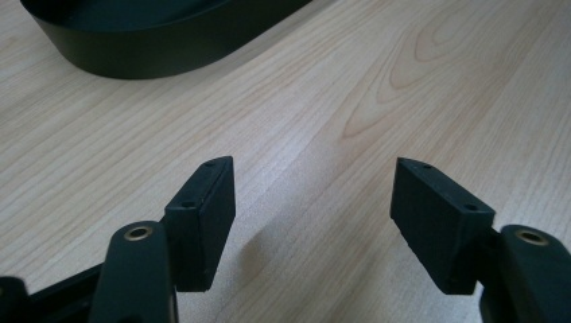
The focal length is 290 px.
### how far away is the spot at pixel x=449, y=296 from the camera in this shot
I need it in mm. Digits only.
106

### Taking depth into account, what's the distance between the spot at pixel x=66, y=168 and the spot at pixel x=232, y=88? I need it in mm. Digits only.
92

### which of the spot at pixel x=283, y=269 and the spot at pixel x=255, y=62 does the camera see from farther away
spot at pixel x=255, y=62

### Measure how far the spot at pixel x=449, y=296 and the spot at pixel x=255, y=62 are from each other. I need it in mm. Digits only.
153

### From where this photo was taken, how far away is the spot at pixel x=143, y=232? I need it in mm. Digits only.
67

